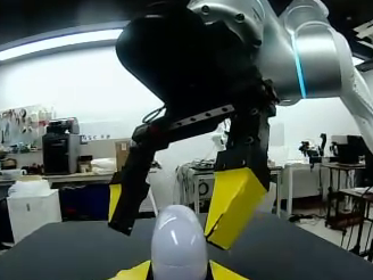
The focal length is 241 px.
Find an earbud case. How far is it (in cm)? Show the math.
Position in the image: (179, 253)
Opposite edges: (151, 262), (207, 262)
Size in the image = 207 - 151 = 56 px
Real size: about 2.4 cm
Distance from the camera = focal length * real size / size in the image = 241 * 2.4 / 56 = 10.3 cm
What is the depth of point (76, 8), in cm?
243.6
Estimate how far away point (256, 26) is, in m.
0.200
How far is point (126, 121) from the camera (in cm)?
300.3
